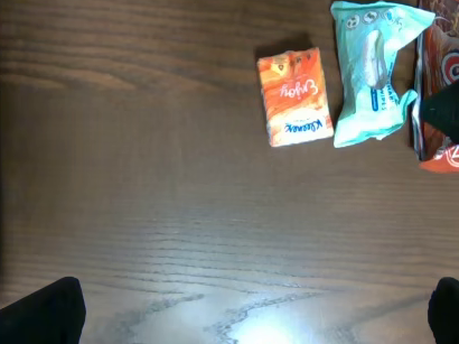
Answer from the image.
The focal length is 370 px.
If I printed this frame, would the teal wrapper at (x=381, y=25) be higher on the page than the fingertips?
yes
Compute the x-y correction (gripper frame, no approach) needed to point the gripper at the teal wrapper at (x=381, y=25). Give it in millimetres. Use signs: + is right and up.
(98, 49)
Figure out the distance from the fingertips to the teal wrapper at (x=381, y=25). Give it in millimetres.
259
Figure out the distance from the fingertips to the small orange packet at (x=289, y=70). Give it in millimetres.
232
